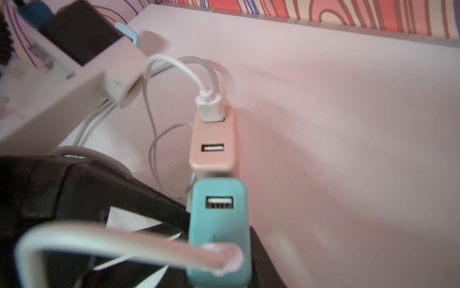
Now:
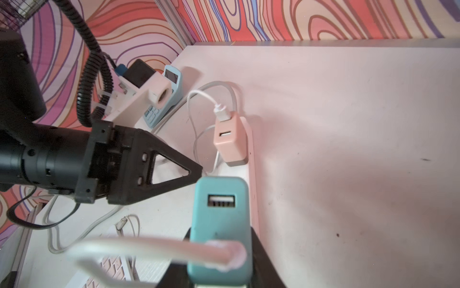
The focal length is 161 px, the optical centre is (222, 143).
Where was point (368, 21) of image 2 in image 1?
[385, 6]
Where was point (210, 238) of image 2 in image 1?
moved
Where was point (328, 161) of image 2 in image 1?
[346, 189]
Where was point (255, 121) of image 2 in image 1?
[243, 117]
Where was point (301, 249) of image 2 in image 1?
out of view
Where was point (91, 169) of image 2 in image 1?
moved
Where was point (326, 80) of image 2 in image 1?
[336, 74]
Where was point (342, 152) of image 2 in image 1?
[366, 178]
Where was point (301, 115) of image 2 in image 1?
[306, 117]
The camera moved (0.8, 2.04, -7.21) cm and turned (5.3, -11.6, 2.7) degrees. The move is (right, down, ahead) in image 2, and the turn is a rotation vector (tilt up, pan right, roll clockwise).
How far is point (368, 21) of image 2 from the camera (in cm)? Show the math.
In image 1: (385, 6)
Lens distortion: small, but non-square pixels can throw off triangulation
Depth by eye ≈ 23.1 cm
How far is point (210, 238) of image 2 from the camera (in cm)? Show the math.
In image 1: it moved, so can't triangulate
Depth by eye ≈ 6.8 cm
